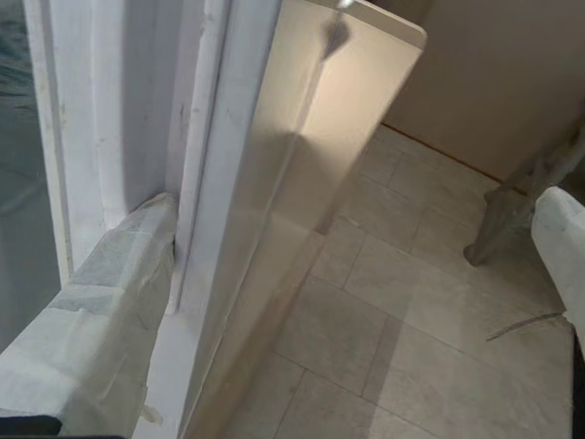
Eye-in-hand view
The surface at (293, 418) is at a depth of 125 centimetres.
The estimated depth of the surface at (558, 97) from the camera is 212 centimetres.
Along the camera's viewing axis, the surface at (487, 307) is 177 centimetres out.
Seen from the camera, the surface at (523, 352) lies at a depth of 169 centimetres.
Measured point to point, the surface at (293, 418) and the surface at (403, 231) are 91 centimetres apart.
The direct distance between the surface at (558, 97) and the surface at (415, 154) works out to 68 centimetres.
